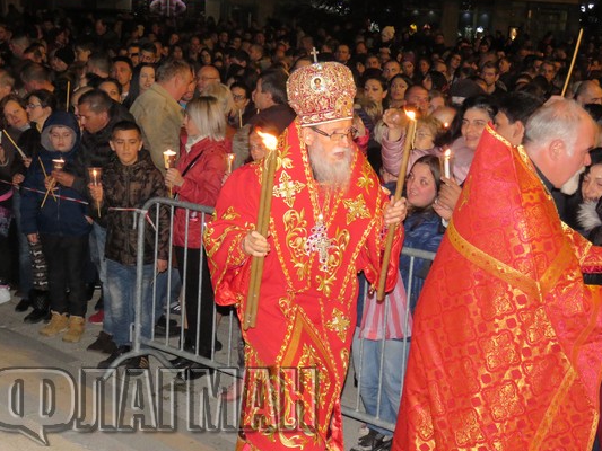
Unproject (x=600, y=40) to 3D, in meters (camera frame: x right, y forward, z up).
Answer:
(8.82, 28.76, 5.47)

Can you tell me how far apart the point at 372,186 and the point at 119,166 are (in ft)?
10.1

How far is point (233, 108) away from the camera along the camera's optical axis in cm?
888

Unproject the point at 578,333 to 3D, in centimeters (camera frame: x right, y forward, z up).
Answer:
(107, 376, -42)

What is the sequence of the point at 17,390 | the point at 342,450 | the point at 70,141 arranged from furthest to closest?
1. the point at 70,141
2. the point at 17,390
3. the point at 342,450

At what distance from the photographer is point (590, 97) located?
33.8 feet

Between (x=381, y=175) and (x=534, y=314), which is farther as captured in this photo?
(x=381, y=175)

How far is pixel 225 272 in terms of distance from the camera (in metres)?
4.57

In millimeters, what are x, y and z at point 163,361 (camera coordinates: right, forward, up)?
(-966, 6878, -954)

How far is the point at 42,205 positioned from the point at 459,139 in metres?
3.29

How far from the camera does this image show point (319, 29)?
88.3 feet

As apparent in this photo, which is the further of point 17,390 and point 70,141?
point 70,141

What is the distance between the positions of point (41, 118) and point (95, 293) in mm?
1723

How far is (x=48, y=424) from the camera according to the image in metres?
5.91

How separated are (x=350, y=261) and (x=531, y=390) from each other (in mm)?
1123

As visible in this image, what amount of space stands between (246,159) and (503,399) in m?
4.10

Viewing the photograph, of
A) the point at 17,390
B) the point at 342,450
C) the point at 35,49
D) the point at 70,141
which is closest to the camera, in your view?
the point at 342,450

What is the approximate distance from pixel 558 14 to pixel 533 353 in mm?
39530

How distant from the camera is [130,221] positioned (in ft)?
23.5

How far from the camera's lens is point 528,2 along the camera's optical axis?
40.0 meters

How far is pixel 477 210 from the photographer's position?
379 centimetres

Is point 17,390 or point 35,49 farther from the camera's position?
point 35,49

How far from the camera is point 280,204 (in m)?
4.49
